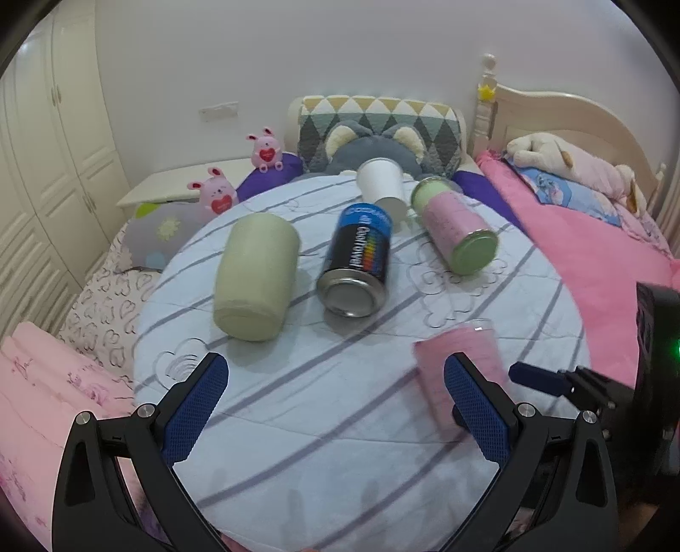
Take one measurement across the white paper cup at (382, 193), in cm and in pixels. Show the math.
Actual span ≈ 5.7 cm
Opposite edges: (361, 197), (403, 190)
Apparent span = √((403 - 361)² + (197 - 190)²) = 43 px
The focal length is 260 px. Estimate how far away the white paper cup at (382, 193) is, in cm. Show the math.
Depth = focal length · actual span / apparent span = 260 · 5.7 / 43 = 34.5 cm
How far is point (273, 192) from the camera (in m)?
0.426
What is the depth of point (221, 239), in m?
0.338
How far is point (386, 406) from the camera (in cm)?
18.4
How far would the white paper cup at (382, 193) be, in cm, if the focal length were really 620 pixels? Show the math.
Depth = focal length · actual span / apparent span = 620 · 5.7 / 43 = 82.2 cm
